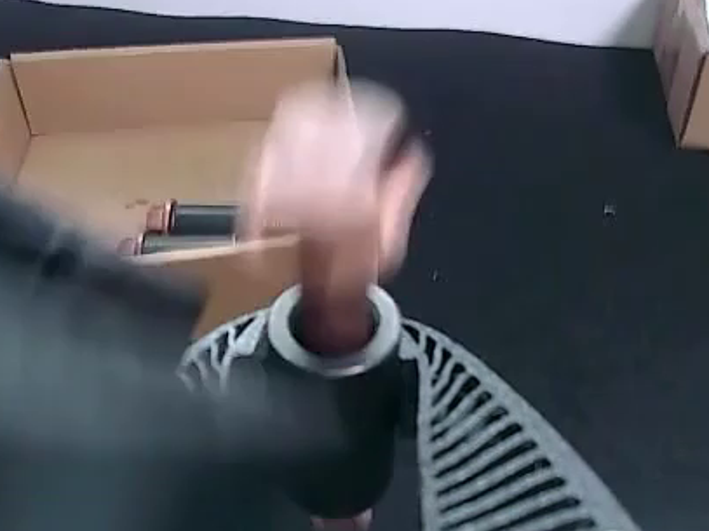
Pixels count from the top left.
[request] Guess how far the surface at (128,28) is from the lens. I need it in meters. Use a full sentence.
[reply] Measured from the camera, the surface at (128,28) is 0.483 m away.
[request] How far back from the lens is the surface at (469,122) in meters? Use a full sentence.
[reply] The surface at (469,122) has a depth from the camera of 0.404 m.
[request] How far is the surface at (415,33) from me, looking through this camera in meters? Use a full sentence.
[reply] The distance between the lens and the surface at (415,33) is 0.476 m.
[request] Need depth of the surface at (288,65) from the camera. I need it in meters. Use a full sentence.
[reply] The depth of the surface at (288,65) is 0.373 m.
